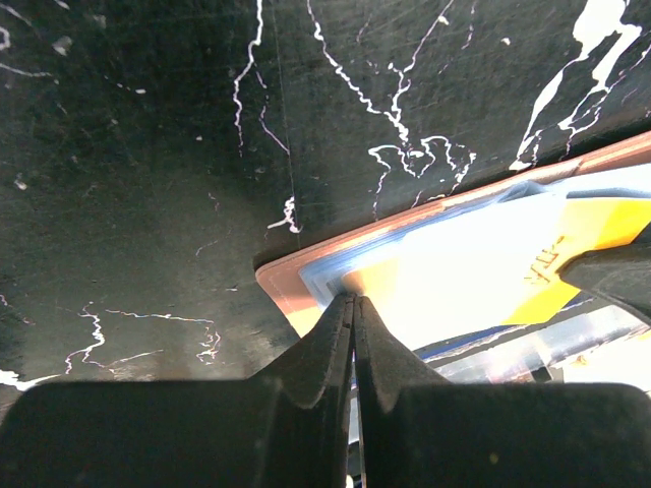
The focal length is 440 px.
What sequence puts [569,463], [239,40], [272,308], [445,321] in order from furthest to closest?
[445,321] → [272,308] → [239,40] → [569,463]

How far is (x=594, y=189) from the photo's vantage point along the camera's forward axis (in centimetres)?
13.3

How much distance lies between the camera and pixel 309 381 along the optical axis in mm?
76

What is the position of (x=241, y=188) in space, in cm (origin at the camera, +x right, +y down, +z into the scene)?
(-1.8, -1.2, 9.7)

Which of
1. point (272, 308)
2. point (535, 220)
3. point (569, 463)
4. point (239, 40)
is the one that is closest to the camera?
point (569, 463)

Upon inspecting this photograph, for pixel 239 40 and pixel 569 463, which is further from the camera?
pixel 239 40

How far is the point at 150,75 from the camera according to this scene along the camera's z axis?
0.068 metres

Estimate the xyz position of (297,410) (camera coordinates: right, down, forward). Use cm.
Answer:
(-0.3, 1.5, 4.1)

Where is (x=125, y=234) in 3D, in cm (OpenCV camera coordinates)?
(-4.3, -0.2, 9.8)

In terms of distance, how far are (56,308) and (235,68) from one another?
0.267ft

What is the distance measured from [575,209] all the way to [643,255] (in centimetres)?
3.5

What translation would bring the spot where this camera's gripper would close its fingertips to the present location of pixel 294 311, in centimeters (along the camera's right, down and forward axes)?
(-1.9, 0.4, 0.4)

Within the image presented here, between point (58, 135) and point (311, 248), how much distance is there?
0.069m

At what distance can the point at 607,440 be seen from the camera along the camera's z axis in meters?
0.029

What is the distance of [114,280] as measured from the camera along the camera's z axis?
0.364 ft

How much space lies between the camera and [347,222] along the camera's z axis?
12.2cm

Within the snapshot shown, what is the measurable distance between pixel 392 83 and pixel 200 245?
60 millimetres

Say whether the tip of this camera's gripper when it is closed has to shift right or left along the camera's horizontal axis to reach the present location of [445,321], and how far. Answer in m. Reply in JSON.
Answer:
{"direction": "right", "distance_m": 0.043}

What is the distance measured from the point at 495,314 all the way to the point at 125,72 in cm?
17.1

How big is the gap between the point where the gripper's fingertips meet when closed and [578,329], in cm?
44.1

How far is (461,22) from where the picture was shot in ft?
0.249

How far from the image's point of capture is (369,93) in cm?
8.4

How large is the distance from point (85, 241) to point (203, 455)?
7.9cm

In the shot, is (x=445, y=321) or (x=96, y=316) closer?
(x=96, y=316)

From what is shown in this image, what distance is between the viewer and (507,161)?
121 mm

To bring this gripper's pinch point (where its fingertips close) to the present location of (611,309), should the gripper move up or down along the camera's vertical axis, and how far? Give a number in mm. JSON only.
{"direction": "down", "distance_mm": 49}

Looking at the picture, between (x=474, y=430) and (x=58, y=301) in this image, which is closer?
(x=474, y=430)
